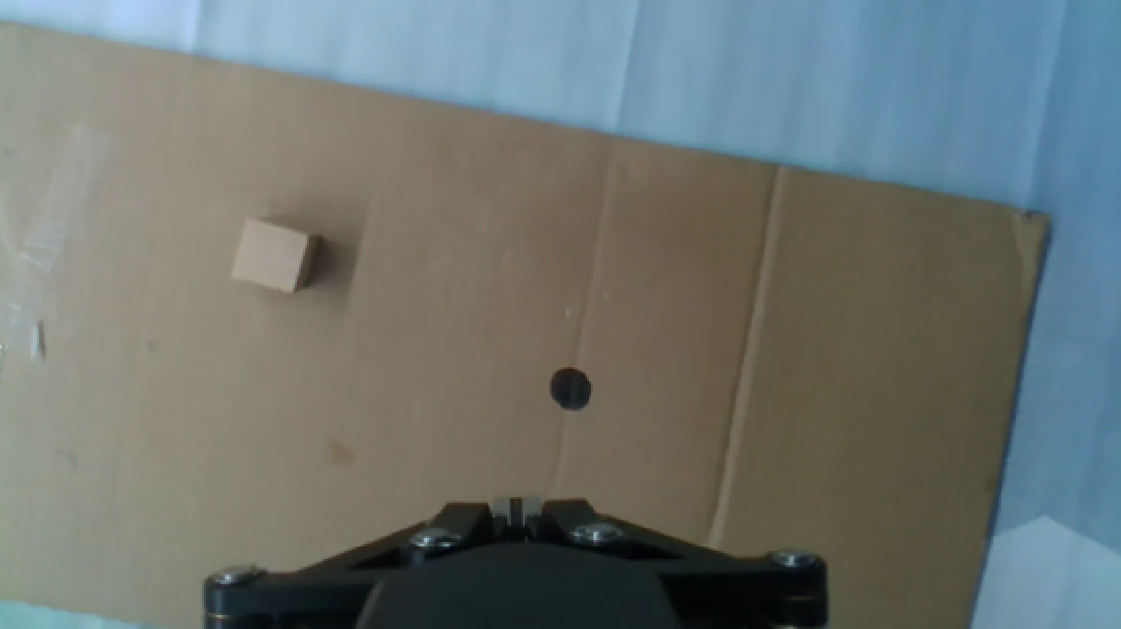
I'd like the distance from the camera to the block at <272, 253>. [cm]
42.7 centimeters
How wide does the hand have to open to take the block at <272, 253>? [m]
0.035 meters
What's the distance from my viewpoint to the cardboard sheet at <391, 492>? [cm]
45.1 centimeters
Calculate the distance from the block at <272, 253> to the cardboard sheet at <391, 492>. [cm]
13.6 centimeters
